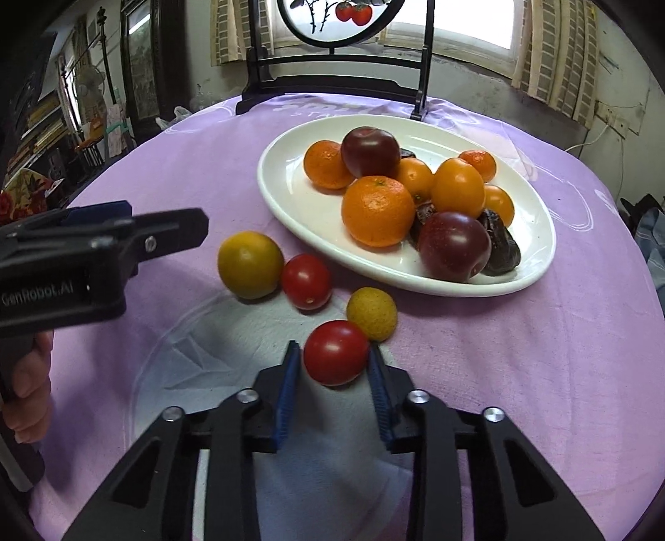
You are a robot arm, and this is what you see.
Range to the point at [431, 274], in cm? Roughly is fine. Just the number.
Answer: 12
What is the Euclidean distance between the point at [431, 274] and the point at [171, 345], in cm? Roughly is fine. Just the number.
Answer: 15
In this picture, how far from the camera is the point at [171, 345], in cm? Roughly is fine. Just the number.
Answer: 13
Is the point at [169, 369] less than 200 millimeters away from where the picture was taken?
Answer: yes
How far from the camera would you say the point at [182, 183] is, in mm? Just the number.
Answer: 231
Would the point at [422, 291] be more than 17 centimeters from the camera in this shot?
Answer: no
